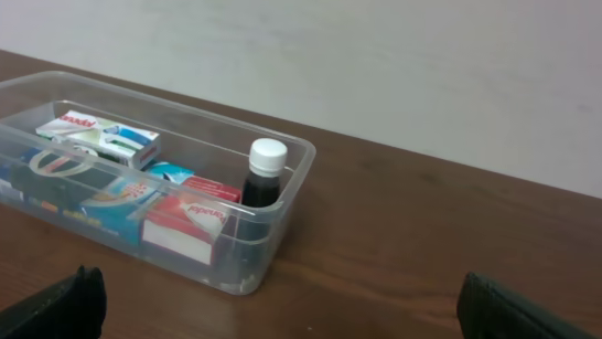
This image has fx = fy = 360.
Would you say the surface at <362, 321> or the pale wall at <373, 36> is farther from the camera? the pale wall at <373, 36>
Given 25 cm, is the surface at <234, 65> nearer the camera than that? (yes/no) no
Depth of the surface at <290, 40> from the viewer (centimeters)? roughly 56.4 cm
What's the length of the vector from the pale wall at <373, 36> to the surface at <362, 321> (centimeters)? roughly 40.4 cm
Is it the surface at <367, 10> or the surface at <92, 55> that's closer to the camera? the surface at <367, 10>
So how far away from us is the surface at <432, 127> in this picture (centimeters)? roughly 57.9 cm
